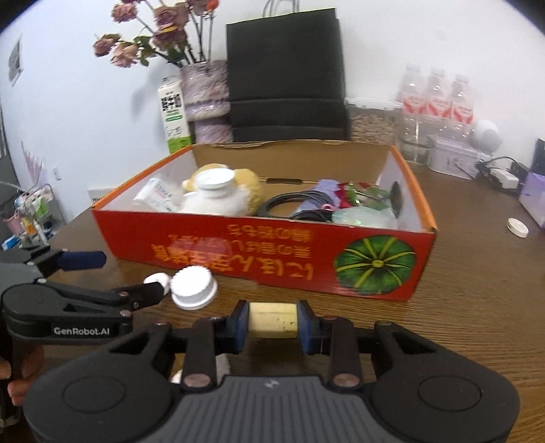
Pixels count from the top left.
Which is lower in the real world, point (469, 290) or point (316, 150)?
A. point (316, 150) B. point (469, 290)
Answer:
B
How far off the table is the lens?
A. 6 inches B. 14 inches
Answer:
A
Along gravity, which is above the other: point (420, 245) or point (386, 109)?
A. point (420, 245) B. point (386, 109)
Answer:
B
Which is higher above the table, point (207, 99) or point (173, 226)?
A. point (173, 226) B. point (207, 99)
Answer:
B
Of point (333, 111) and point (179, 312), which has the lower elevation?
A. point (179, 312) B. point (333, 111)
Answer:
A
